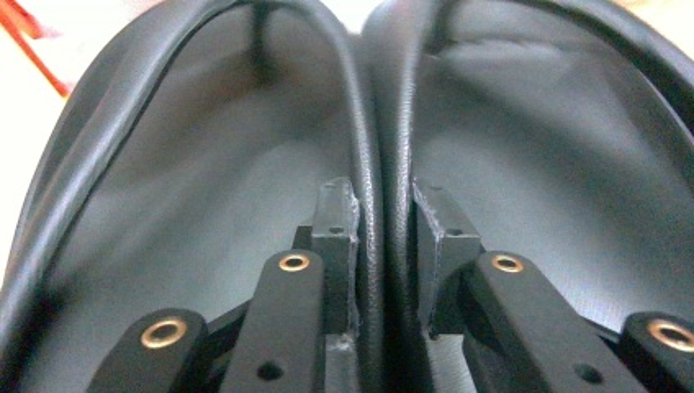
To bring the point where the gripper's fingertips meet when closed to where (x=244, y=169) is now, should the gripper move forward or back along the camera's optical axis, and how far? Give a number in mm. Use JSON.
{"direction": "forward", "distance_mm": 41}

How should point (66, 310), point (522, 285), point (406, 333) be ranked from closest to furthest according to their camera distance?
1. point (522, 285)
2. point (406, 333)
3. point (66, 310)

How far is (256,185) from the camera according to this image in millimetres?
147

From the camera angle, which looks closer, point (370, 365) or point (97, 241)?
point (370, 365)

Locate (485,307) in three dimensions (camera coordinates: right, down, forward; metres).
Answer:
(0.026, 0.020, 0.066)

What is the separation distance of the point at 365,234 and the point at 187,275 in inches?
2.96

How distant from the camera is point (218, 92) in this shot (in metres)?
0.17

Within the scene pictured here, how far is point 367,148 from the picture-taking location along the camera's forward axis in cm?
9.7

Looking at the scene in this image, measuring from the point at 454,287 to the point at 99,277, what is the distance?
122 mm

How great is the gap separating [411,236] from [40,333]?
11.7cm

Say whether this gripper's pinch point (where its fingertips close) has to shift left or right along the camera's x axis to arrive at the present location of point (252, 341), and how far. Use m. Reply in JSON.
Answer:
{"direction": "left", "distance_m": 0.024}

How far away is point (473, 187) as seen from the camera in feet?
0.49

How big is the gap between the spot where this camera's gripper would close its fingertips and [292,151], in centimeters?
6.2

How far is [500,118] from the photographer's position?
0.564ft

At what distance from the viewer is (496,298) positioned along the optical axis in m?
0.06

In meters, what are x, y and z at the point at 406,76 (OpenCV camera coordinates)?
(0.018, -0.037, 0.110)

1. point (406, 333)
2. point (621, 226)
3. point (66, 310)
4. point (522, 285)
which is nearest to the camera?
point (522, 285)

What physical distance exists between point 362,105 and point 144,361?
8.0 cm

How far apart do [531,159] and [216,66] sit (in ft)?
0.52

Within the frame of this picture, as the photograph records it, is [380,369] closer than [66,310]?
Yes

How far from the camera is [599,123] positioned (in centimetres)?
16.8

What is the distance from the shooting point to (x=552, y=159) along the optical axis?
16.5cm

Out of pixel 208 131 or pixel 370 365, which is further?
pixel 208 131

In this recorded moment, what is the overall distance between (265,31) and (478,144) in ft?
0.40

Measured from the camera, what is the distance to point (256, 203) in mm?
140

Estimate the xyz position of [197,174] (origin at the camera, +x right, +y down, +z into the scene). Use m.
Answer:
(-0.066, -0.010, 0.155)

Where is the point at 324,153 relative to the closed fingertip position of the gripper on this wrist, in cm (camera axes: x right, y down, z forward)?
(-1.9, -2.6, 3.8)
